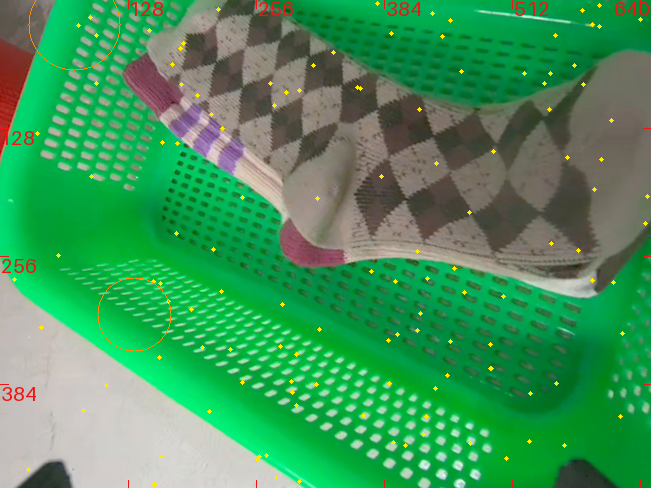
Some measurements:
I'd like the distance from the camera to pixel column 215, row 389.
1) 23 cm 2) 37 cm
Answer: 1)
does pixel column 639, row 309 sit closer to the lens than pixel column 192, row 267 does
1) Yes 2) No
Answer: 1)
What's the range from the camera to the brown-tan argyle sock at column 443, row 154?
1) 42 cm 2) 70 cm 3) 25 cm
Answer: 3)
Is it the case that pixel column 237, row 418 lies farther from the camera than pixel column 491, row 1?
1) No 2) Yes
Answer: 1)
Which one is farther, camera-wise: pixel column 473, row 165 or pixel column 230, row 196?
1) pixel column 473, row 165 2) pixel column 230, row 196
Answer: 2)
